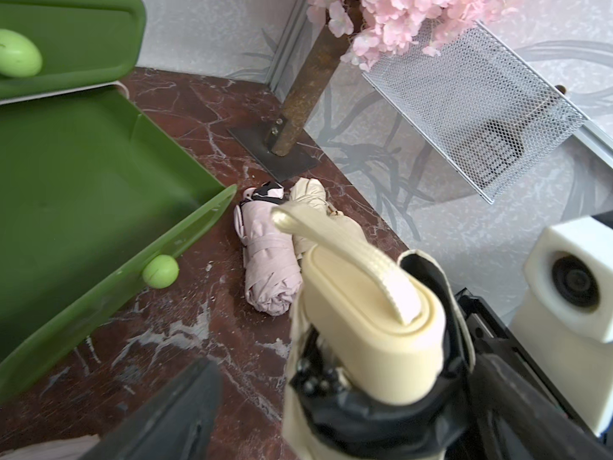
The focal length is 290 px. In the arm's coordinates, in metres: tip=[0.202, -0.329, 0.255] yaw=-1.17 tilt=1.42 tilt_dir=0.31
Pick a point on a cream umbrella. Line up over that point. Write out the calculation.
Cream umbrella: pixel (369, 309)
Where the gripper would land: (345, 371)
Error right in the image ~ -0.011 m, ignoring height (the point only appears right of the landing spot because of the viewpoint)
Error up in the image ~ 0.000 m
Image right, in the arm's axes = (cos(yaw), sin(yaw)) = (cos(-1.17), sin(-1.17)) = (0.390, -0.921)
Image up, in the arm's axes = (-sin(yaw), cos(yaw)) = (0.921, 0.390)
Move = error right * image right + error up * image up = -0.011 * (0.390, -0.921) + 0.000 * (0.921, 0.390) = (-0.004, 0.010) m
Goal = tip + move = (0.202, -0.329) + (-0.004, 0.010) = (0.198, -0.319) m
Distance to move = sqrt((-0.004)**2 + 0.010**2) = 0.011 m
Lined up already (within 0.02 m)? 0.011 < 0.02, so yes
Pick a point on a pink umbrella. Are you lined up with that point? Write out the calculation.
Pink umbrella: pixel (268, 261)
Where the gripper would land: (345, 371)
Error right in the image ~ 0.007 m, ignoring height (the point only appears left of the landing spot because of the viewpoint)
Error up in the image ~ 0.199 m
Image right, in the arm's axes = (cos(yaw), sin(yaw)) = (cos(-1.17), sin(-1.17)) = (0.390, -0.921)
Image up, in the arm's axes = (-sin(yaw), cos(yaw)) = (0.921, 0.390)
Move = error right * image right + error up * image up = 0.007 * (0.390, -0.921) + 0.199 * (0.921, 0.390) = (0.186, 0.071) m
Goal = tip + move = (0.202, -0.329) + (0.186, 0.071) = (0.388, -0.258) m
Distance to move = sqrt(0.186**2 + 0.071**2) = 0.199 m
Lined up (within 0.02 m)? 0.199 >= 0.02, so no
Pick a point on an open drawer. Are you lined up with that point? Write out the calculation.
Open drawer: pixel (48, 203)
Where the gripper would land: (345, 371)
Error right in the image ~ -0.183 m
Error up in the image ~ 0.144 m
Image right, in the arm's axes = (cos(yaw), sin(yaw)) = (cos(-1.17), sin(-1.17)) = (0.390, -0.921)
Image up, in the arm's axes = (-sin(yaw), cos(yaw)) = (0.921, 0.390)
Move = error right * image right + error up * image up = -0.183 * (0.390, -0.921) + 0.144 * (0.921, 0.390) = (0.061, 0.225) m
Goal = tip + move = (0.202, -0.329) + (0.061, 0.225) = (0.263, -0.104) m
Distance to move = sqrt(0.061**2 + 0.225**2) = 0.233 m
Lined up (within 0.02 m)? 0.233 >= 0.02, so no
